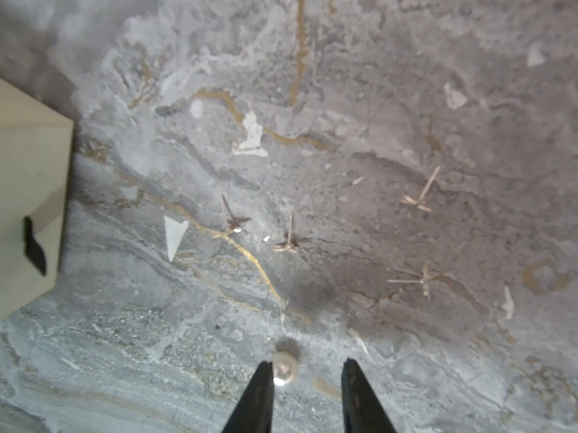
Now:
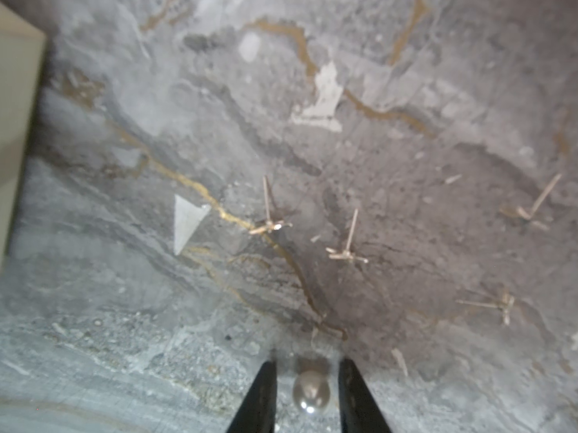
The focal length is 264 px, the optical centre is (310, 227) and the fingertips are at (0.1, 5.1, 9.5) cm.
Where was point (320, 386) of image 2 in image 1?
[290, 364]
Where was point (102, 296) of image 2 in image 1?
[124, 298]
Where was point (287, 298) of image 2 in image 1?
[255, 289]
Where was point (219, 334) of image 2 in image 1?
[210, 325]
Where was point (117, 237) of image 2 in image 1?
[129, 251]
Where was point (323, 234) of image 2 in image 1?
[271, 234]
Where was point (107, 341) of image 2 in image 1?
[130, 336]
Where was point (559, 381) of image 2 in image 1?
[506, 352]
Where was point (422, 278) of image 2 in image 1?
[356, 263]
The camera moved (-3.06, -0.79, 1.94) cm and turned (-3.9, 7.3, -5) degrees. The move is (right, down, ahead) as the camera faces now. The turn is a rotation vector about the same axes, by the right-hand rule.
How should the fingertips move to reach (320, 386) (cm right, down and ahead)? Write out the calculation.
Match in image 1: (290, 364)
Lens distortion: small
Without the rotation = (290, 364) rotated by (3.9, -7.3, 5) degrees = (246, 341)
Parallax in x = 246 - 320 = -74 px
Pixels from centre = 246 - 310 = -64 px
Depth = (focal length × move right - pixels from centre × move ahead) / parallax = (264 × (-3.06) - (-64) × 1.94) / (-74) = (-807.84 - (-124.16)) / (-74) = -683.68 / (-74) = 9.2 cm
Right of the camera ≈ 0.3 cm
Down from the camera ≈ 5.2 cm
From the fingertips = (right, down, depth) - fingertips = (0.3, 5.2, 9.2) - (0.1, 5.1, 9.5) = (0.2, 0.1, -0.3) cm
Between the fingers? yes
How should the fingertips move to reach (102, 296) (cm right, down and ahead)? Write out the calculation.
Match in image 1: (124, 298)
Lens distortion: small
Without the rotation = (124, 298) rotated by (3.9, -7.3, 5) degrees = (66, 266)
Parallax in x = 66 - 102 = -36 px
Pixels from centre = 66 - 310 = -244 px
Depth = (focal length × move right - pixels from centre × move ahead) / parallax = (264 × (-3.06) - (-244) × 1.94) / (-36) = (-807.84 - (-473.36)) / (-36) = -334.48 / (-36) = 9.3 cm
Right of the camera = (x - centre x) × depth / focal length = (102 - 310) × 9.3 / 264 = -7.3 cm
Down from the camera = (y - centre y) × depth / focal length = (296 - 227) × 9.3 / 264 = 2.4 cm
From the fingertips = (right, down, depth) - fingertips = (-7.3, 2.4, 9.3) - (0.1, 5.1, 9.5) = (-7.4, -2.7, -0.2) cm
Between the fingers? no
